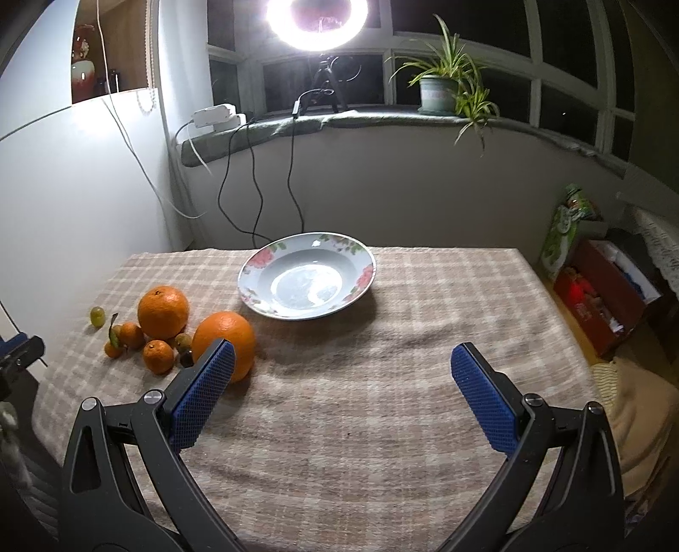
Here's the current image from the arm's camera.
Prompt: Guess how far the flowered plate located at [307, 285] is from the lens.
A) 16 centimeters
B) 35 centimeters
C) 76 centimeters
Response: B

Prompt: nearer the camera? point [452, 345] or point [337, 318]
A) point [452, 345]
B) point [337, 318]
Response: A

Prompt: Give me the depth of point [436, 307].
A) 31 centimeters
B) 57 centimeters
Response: A

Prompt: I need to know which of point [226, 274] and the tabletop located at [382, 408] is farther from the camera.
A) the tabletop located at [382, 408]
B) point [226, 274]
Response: B

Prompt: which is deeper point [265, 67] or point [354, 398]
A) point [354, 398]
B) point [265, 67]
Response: B

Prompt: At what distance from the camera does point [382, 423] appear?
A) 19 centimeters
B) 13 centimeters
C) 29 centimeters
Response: A

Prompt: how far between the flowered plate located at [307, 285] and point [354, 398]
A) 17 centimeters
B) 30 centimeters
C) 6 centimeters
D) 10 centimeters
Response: A

